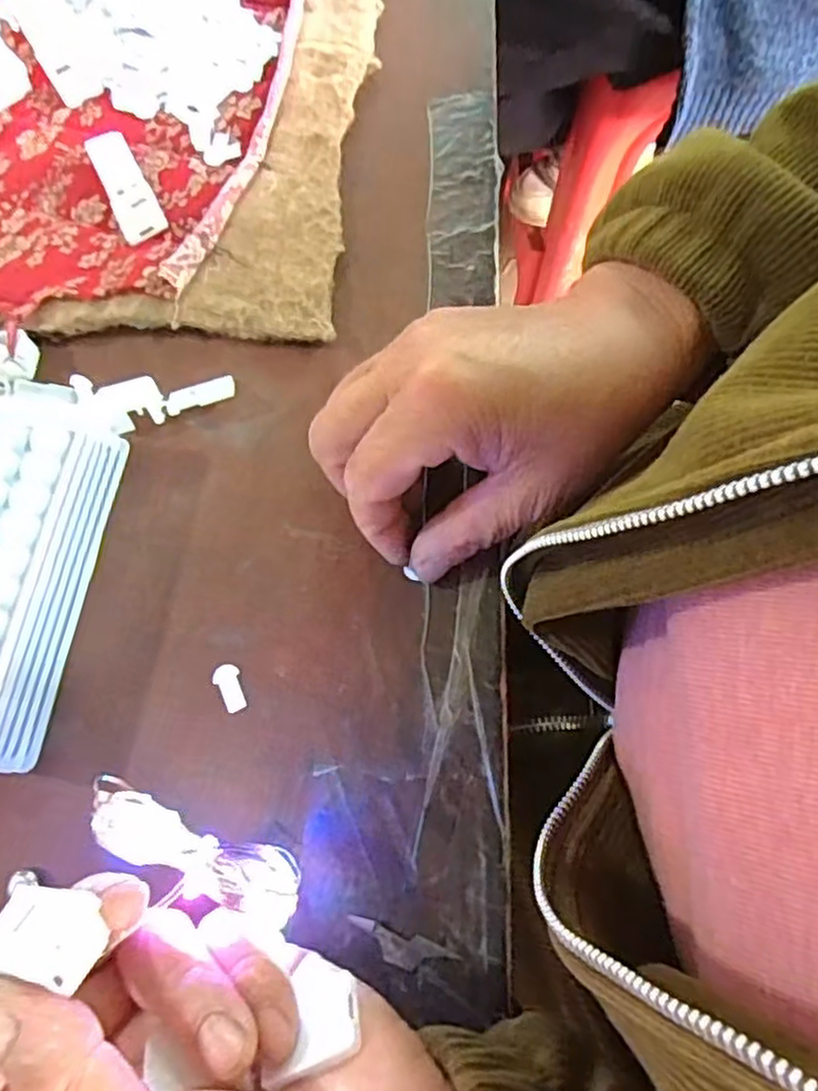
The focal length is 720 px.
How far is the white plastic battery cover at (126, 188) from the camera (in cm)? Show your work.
Endpoints: (99, 134), (151, 238)
True size ~ 5.2 cm
Size in the image = sqrt((151 - 99)**2 + (238 - 134)**2) = 116 px
Depth = focal length * true size / size in the image = 720 * 5.2 / 116 = 32.3 cm
